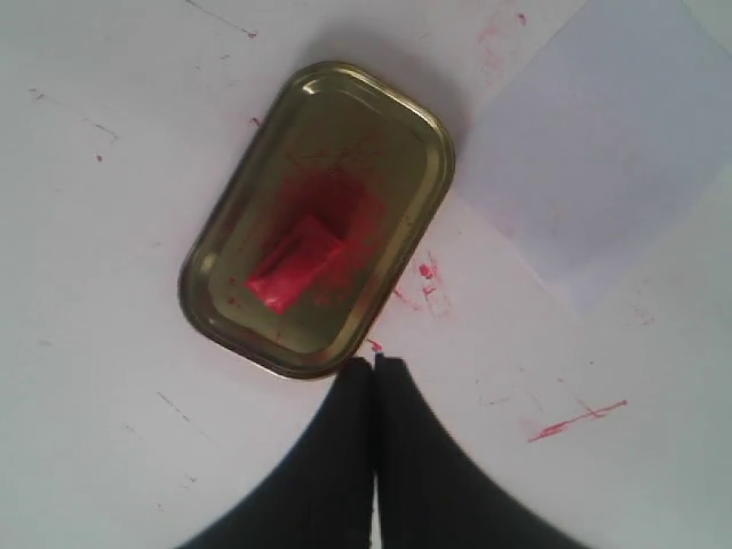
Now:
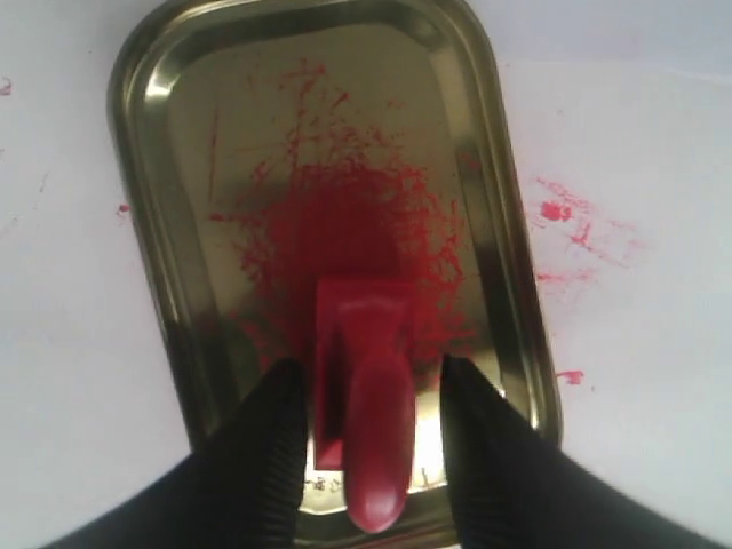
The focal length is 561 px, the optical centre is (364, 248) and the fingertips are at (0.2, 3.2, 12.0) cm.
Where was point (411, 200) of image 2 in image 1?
[370, 217]
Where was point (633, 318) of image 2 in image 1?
[420, 342]
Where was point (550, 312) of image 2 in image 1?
[388, 311]
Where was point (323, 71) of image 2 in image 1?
[379, 137]
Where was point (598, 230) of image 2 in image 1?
[436, 294]
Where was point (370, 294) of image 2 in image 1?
[325, 232]
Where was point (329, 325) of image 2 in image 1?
[299, 233]
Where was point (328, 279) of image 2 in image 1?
[313, 217]
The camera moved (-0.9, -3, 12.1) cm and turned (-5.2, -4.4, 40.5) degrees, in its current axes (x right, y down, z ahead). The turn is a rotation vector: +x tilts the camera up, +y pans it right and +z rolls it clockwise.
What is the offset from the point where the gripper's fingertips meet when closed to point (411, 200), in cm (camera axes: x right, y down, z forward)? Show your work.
Match in image 1: (370, 217)
Lens distortion: small
With the camera's turn undone = (370, 217) rotated by (5.2, 4.4, -40.5) degrees = (371, 158)
Disparity in y = 158 - 200 = -42 px
Pixels from centre = 158 - 248 = -90 px
Depth = (focal length * move down - pixels from centre * move ahead) / disparity = (561 * (-3) - (-90) * 12.1) / (-42) = (-1683 - (-1089)) / (-42) = -594 / (-42) = 14.1 cm
Right of the camera = (x - centre x) * depth / focal length = (411 - 364) * 14.1 / 561 = 1.2 cm
Down from the camera = (y - centre y) * depth / focal length = (200 - 248) * 14.1 / 561 = -1.2 cm
From the fingertips = (right, down, depth) - fingertips = (1.2, -1.2, 14.1) - (0.2, 3.2, 12.0) = (1.0, -4.4, 2.1) cm
Between the fingers? no
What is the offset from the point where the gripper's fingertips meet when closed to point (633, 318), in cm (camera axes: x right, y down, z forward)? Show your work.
Match in image 1: (420, 342)
Lens distortion: small
With the camera's turn undone = (420, 342) rotated by (5.2, 4.4, -40.5) degrees = (491, 222)
Disparity in x = 491 - 633 = -142 px
Pixels from centre = 491 - 364 = 127 px
Depth = (focal length * move right - pixels from centre * move ahead) / disparity = (561 * (-0.9) - 127 * 12.1) / (-142) = (-504.9 - 1536.7) / (-142) = -2041.6 / (-142) = 14.4 cm
Right of the camera = (x - centre x) * depth / focal length = (633 - 364) * 14.4 / 561 = 6.9 cm
Down from the camera = (y - centre y) * depth / focal length = (318 - 248) * 14.4 / 561 = 1.8 cm
From the fingertips = (right, down, depth) - fingertips = (6.9, 1.8, 14.4) - (0.2, 3.2, 12.0) = (6.7, -1.4, 2.4) cm
Between the fingers? no
